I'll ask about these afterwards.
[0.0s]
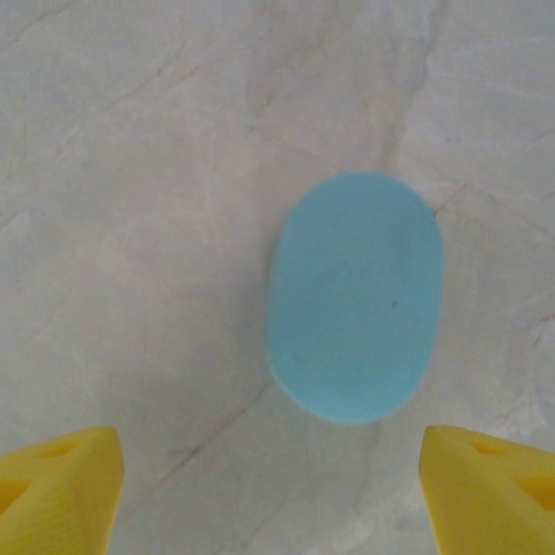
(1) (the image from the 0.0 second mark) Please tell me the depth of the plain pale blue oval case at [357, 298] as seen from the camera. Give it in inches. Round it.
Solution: 4 in
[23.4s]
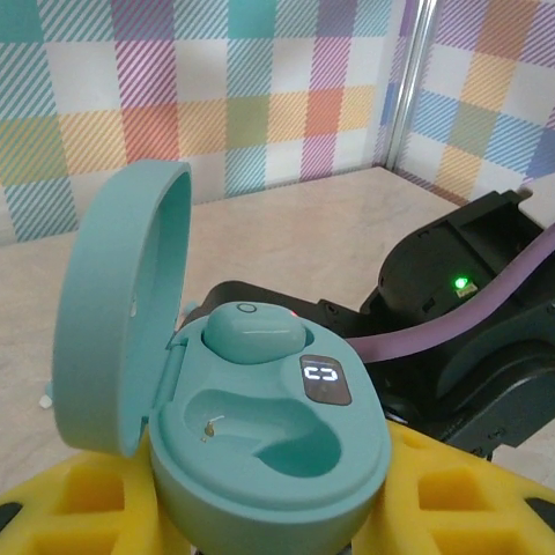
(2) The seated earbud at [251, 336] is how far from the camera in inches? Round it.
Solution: 3 in
